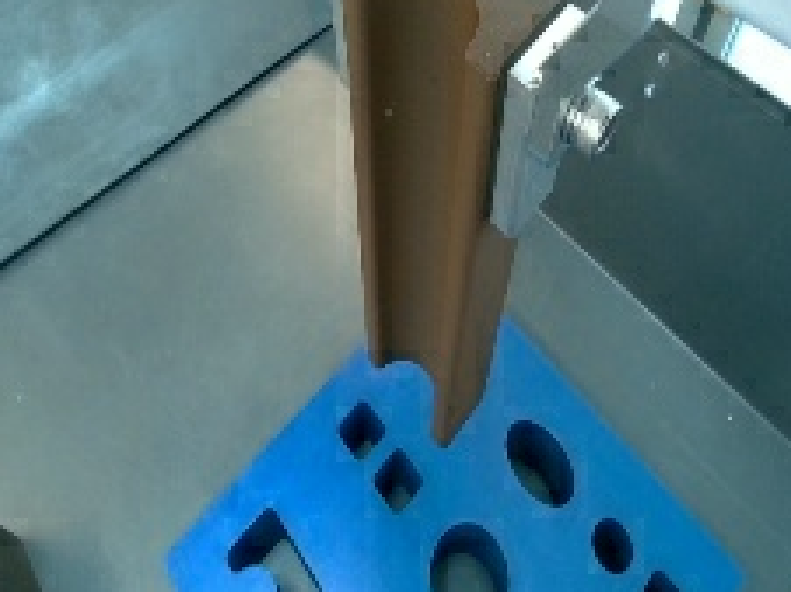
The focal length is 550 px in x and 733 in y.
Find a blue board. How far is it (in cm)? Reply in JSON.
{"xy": [600, 576], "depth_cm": 29.2}
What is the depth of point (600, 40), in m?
0.106
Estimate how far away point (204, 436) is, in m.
0.376
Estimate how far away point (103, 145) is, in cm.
46.9
